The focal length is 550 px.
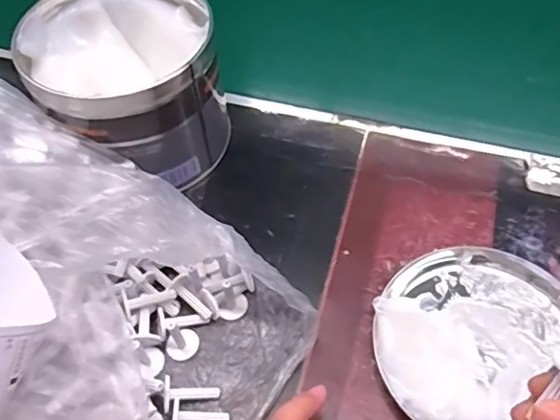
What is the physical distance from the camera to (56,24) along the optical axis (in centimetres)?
39.0

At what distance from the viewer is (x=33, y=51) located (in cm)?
37.4

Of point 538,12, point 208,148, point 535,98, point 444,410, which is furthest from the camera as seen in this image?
point 535,98

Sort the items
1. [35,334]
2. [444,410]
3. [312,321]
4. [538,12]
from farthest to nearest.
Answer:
1. [538,12]
2. [312,321]
3. [444,410]
4. [35,334]

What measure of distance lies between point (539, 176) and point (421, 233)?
0.348 feet

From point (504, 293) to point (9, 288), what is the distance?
29.2cm

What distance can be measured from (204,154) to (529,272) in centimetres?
23.6

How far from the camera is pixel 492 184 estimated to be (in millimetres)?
404

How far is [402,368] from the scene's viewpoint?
31.0 centimetres

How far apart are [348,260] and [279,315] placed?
0.198ft

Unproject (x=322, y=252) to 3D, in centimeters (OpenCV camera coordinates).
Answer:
(2.9, 2.9, 37.7)

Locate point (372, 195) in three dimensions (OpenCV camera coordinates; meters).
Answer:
(0.067, -0.010, 0.401)

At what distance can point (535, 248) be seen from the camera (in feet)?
1.221

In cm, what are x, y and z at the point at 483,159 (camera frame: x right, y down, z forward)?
(15.5, -3.8, 42.1)

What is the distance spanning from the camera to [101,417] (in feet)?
0.931

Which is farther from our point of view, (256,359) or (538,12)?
(538,12)

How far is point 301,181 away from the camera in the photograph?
0.413m

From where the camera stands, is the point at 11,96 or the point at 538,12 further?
the point at 538,12

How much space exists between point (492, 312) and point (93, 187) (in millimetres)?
255

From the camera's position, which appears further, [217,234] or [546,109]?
[546,109]

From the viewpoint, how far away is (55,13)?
0.387 metres

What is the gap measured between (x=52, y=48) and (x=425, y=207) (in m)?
0.284

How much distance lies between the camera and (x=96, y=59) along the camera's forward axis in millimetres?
401
